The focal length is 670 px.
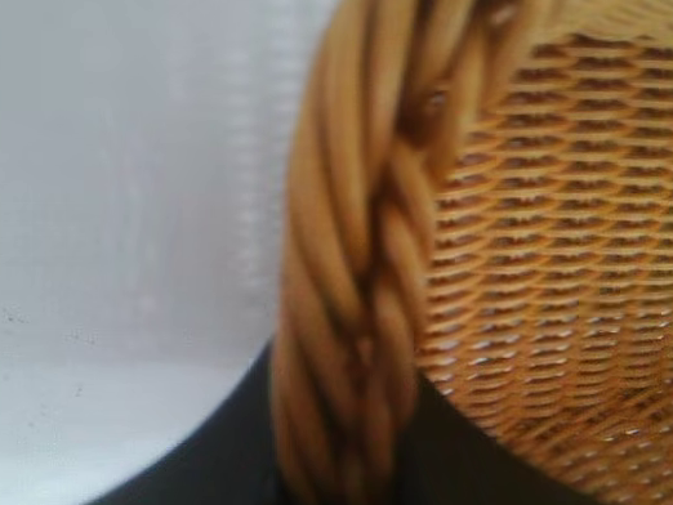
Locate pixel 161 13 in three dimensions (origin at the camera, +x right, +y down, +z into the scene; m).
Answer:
(-0.043, -0.059, 0.163)

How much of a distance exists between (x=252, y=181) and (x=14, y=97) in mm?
62

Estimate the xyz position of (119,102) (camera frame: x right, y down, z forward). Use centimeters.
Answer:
(-5.4, -3.8, 16.7)

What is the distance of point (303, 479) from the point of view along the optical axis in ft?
0.285

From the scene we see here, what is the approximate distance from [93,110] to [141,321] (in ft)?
0.202

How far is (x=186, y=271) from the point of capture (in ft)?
0.627

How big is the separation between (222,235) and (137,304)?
0.031m

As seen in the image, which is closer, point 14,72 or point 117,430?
point 14,72

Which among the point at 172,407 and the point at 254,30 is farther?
the point at 172,407

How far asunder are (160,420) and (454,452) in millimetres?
150

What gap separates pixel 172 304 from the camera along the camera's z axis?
19.4cm

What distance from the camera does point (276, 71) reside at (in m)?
0.177

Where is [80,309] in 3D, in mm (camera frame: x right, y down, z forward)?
(-70, 16, 185)

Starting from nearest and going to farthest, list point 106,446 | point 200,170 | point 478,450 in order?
point 478,450 → point 200,170 → point 106,446

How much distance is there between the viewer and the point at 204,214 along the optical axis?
7.33 inches

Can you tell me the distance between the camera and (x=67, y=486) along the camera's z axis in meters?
0.206

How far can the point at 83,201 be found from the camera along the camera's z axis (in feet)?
0.569

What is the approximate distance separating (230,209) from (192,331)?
0.040 m

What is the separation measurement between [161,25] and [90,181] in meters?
0.044

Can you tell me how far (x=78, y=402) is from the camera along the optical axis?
0.642 ft

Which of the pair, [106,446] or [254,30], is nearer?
[254,30]

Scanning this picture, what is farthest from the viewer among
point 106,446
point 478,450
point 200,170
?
point 106,446

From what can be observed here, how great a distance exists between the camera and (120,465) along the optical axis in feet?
0.687
